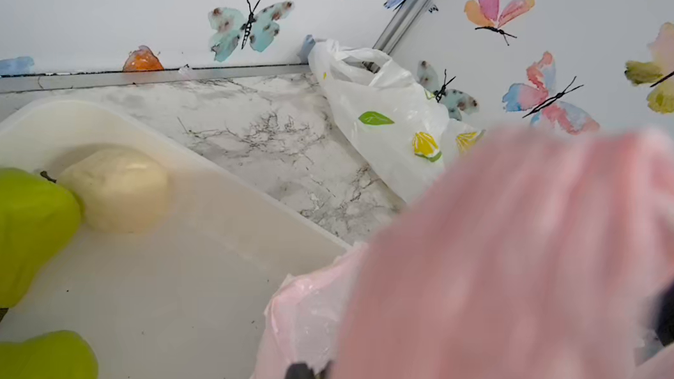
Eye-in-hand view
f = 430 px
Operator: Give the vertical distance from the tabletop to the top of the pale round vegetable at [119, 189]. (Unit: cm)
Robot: Its top is 6.6 cm up.
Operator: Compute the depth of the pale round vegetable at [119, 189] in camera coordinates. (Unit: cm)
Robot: I'd say 35.2 cm.
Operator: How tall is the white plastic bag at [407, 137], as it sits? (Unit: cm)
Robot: I'd say 10.3 cm.
